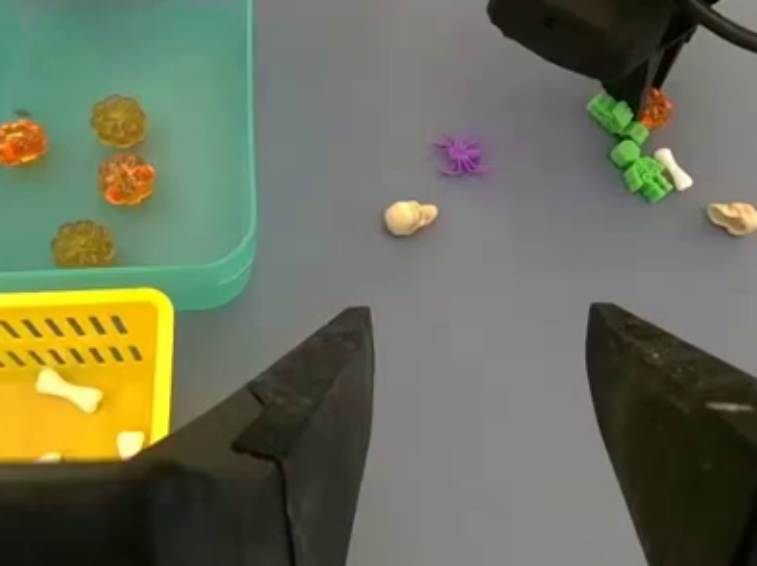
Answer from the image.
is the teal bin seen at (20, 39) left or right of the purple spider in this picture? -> left
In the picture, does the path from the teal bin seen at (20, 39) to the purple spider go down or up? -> down
